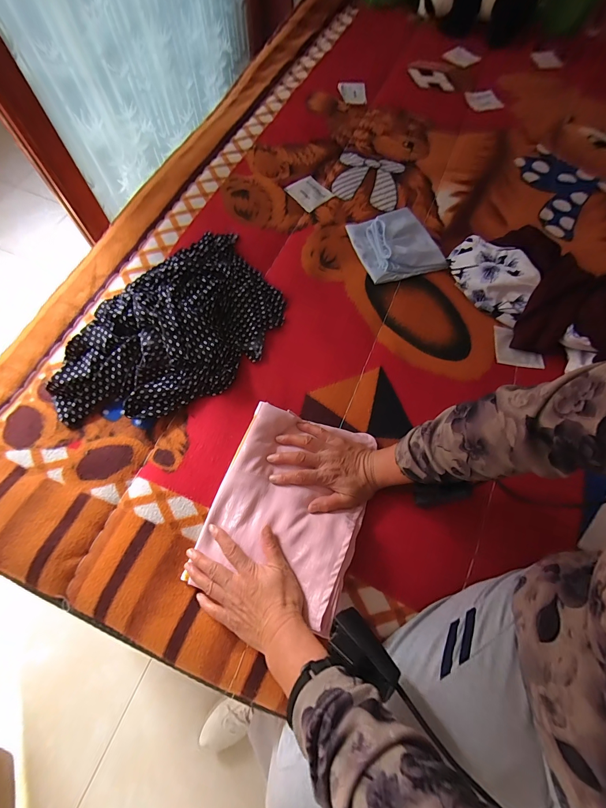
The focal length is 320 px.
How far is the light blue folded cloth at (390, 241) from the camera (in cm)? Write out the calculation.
Opposite edges: (358, 258), (431, 236)
Real size ≈ 14.5 cm
Size in pixels = √((431 − 358)² + (258 − 236)²) = 76 px
Distance = focal length × real size ÷ size in pixels = 320 × 14.5 ÷ 76 = 61.1 cm
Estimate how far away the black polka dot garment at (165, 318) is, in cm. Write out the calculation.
Opposite edges: (59, 420), (264, 277)
Real size ≈ 39.0 cm
Size in pixels = √((264 − 59)² + (420 − 277)²) = 250 px
Distance = focal length × real size ÷ size in pixels = 320 × 39.0 ÷ 250 = 49.9 cm
